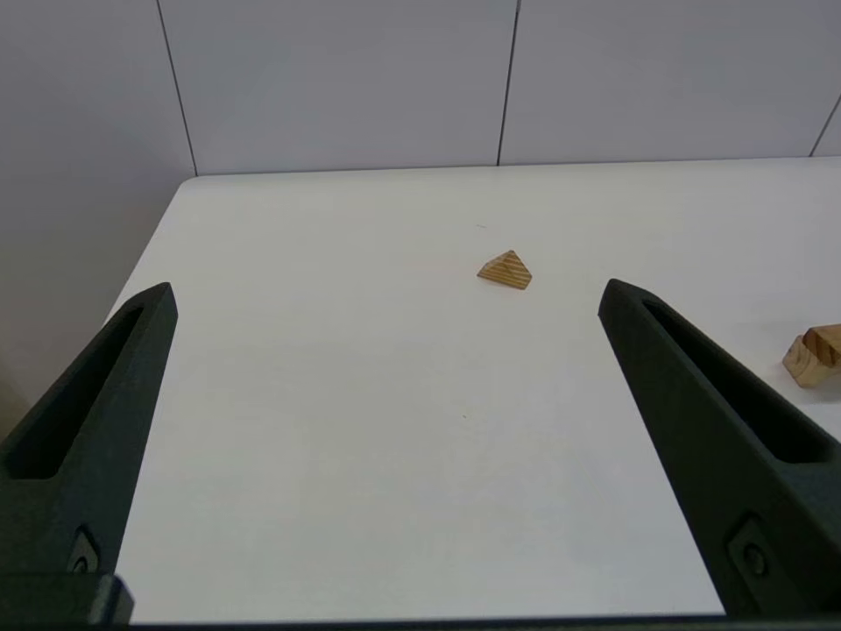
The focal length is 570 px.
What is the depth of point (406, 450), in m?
0.394
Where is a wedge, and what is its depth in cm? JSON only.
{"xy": [505, 271], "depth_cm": 54.8}
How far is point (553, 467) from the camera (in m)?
0.380
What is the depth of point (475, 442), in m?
0.397
